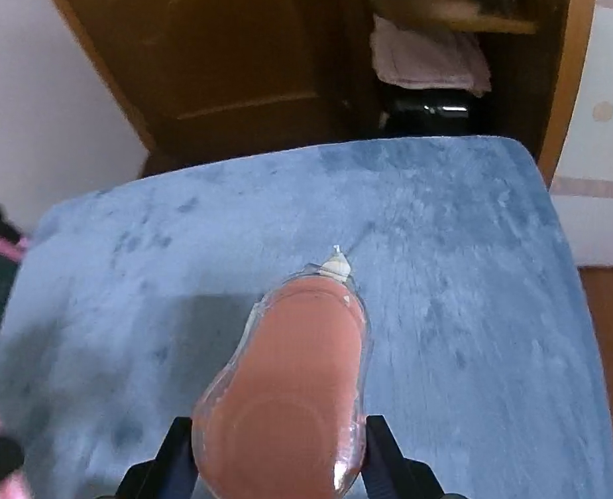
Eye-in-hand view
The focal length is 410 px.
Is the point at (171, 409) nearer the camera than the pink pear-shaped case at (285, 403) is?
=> no
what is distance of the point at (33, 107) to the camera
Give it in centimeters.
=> Roughly 93.4cm.
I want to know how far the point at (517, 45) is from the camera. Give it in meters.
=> Close to 0.663m.
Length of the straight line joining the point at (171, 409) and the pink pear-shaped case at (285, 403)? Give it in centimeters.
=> roughly 26.3cm
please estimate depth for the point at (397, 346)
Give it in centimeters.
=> I'd estimate 31.2cm.
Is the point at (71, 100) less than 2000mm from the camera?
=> yes
